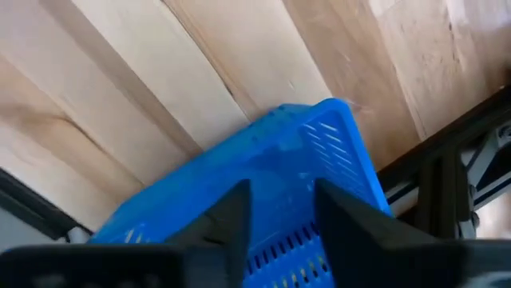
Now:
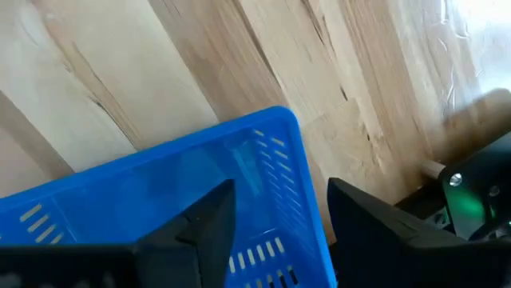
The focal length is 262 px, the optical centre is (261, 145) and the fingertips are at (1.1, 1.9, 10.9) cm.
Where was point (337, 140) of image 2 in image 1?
[415, 31]
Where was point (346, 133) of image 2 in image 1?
[426, 22]
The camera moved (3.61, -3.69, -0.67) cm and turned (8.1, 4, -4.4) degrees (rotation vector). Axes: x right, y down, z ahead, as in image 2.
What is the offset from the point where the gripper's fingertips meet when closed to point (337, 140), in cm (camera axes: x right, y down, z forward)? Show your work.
Same point in image 1: (415, 31)
Lens distortion: small
Without the rotation = (415, 31) rotated by (-8.1, -4, 4.4) degrees = (391, 86)
Disparity in x = 391 - 337 = 54 px
Pixels from centre = 391 - 261 = 130 px
Depth = (focal length × move right - pixels from centre × move ahead) / disparity = (262 × 3.61 - 130 × (-0.67)) / 54 = (945.82 - (-87.1)) / 54 = 1032.92 / 54 = 19.1 cm
Right of the camera = (x - centre x) × depth / focal length = (337 - 261) × 19.1 / 262 = 5.5 cm
Down from the camera = (y - centre y) × depth / focal length = (140 - 145) × 19.1 / 262 = -0.4 cm
From the fingertips = (right, down, depth) - fingertips = (5.5, -0.4, 19.1) - (1.1, 1.9, 10.9) = (4.4, -2.3, 8.2) cm
Between the fingers? no
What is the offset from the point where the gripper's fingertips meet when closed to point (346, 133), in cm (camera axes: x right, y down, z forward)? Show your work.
Same point in image 1: (426, 22)
Lens distortion: small
Without the rotation = (426, 22) rotated by (-8.1, -4, 4.4) degrees = (401, 79)
Disparity in x = 401 - 346 = 55 px
Pixels from centre = 401 - 261 = 140 px
Depth = (focal length × move right - pixels from centre × move ahead) / disparity = (262 × 3.61 - 140 × (-0.67)) / 55 = (945.82 - (-93.8)) / 55 = 1039.62 / 55 = 18.9 cm
Right of the camera = (x - centre x) × depth / focal length = (346 - 261) × 18.9 / 262 = 6.1 cm
Down from the camera = (y - centre y) × depth / focal length = (133 - 145) × 18.9 / 262 = -0.9 cm
From the fingertips = (right, down, depth) - fingertips = (6.1, -0.9, 18.9) - (1.1, 1.9, 10.9) = (5.0, -2.8, 8.0) cm
Between the fingers? no
